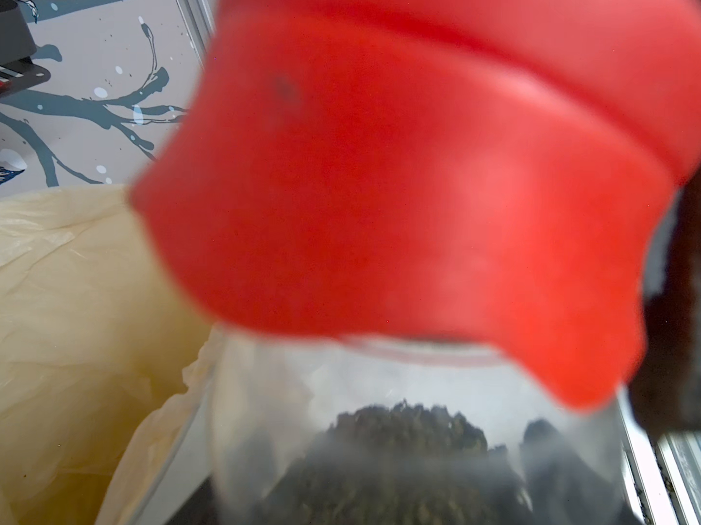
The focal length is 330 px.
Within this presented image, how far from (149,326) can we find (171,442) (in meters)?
0.220

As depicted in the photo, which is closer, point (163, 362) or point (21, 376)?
point (21, 376)

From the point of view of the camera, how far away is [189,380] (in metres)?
0.133

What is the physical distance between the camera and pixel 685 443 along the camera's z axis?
32.7cm

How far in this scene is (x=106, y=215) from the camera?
24.8cm

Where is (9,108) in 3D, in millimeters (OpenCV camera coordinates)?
(-435, -189, 473)

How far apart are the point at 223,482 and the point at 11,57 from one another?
43.3 cm

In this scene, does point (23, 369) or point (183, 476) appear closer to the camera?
point (183, 476)

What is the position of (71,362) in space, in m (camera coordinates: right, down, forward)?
(-0.220, 0.074, 0.296)

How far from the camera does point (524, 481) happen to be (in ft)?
0.229

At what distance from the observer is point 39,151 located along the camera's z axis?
20.03 inches

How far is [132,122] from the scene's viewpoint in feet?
2.042

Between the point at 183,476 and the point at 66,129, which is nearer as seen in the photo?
the point at 183,476

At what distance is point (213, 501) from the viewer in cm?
7.2

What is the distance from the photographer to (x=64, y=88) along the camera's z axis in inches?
20.61

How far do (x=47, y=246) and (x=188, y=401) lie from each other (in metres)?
0.209

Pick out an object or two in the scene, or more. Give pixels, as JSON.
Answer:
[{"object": "small clear cylindrical jar", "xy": [410, 439]}]

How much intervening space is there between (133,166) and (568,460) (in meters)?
0.740
